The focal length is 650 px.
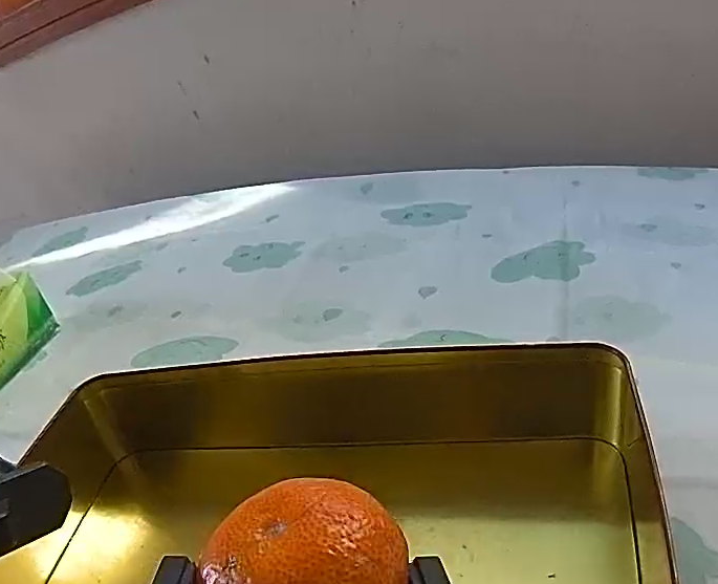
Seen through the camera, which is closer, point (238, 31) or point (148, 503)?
point (148, 503)

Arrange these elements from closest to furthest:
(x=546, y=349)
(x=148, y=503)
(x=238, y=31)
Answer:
(x=546, y=349)
(x=148, y=503)
(x=238, y=31)

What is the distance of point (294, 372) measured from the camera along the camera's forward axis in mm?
259

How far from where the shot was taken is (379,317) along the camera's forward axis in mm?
366

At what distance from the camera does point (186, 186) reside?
2.620 ft

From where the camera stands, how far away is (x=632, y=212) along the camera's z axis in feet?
1.383

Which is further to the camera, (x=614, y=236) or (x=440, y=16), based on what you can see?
(x=440, y=16)

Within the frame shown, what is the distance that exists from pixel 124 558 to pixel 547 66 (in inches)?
21.42

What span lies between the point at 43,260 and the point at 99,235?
6.4cm

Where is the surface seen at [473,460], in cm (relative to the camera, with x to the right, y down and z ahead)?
(4.7, 6.7, 25.2)

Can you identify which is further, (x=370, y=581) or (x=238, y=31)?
(x=238, y=31)

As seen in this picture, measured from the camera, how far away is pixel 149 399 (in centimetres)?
28.0

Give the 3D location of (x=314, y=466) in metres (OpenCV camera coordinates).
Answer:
(-0.019, 0.074, 0.268)

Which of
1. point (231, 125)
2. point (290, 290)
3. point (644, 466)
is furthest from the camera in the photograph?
point (231, 125)

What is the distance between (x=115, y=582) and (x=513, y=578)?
0.512ft

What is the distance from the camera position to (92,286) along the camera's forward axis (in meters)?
0.507

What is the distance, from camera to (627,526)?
0.679ft

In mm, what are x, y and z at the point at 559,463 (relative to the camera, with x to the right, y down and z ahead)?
(80, 65, 240)

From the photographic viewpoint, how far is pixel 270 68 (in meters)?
0.678

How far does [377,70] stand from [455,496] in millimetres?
504

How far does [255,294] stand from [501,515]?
9.78 inches

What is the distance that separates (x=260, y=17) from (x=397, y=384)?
0.532 metres

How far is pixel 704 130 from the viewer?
0.540 m
